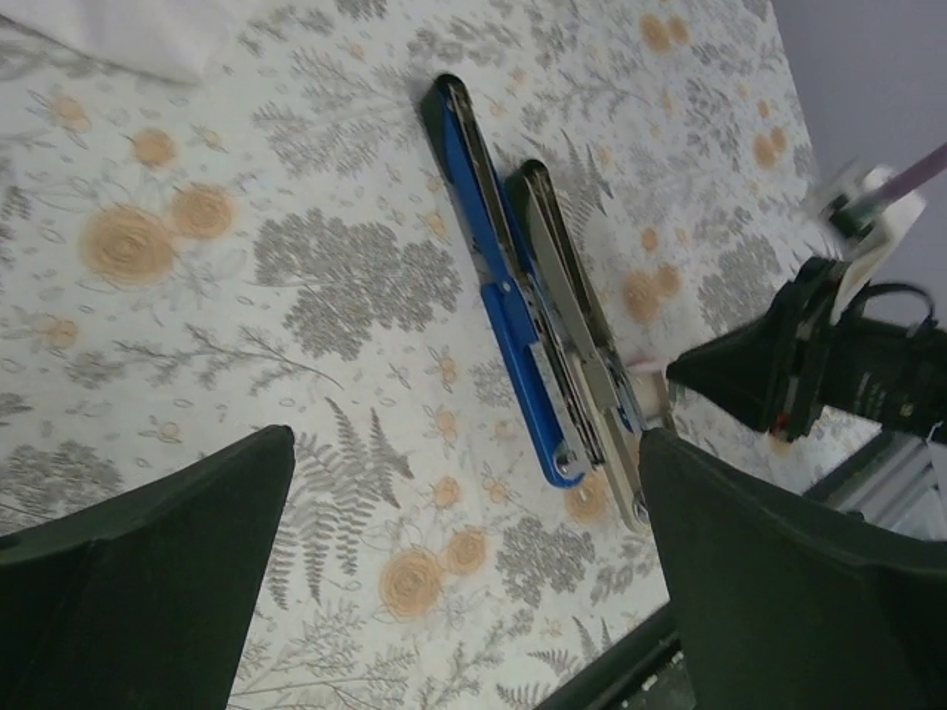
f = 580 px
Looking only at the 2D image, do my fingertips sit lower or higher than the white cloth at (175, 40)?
Lower
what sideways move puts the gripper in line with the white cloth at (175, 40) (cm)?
Left 14.5 centimeters
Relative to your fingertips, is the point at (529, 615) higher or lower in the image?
Lower
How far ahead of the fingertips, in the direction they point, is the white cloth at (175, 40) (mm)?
222 millimeters
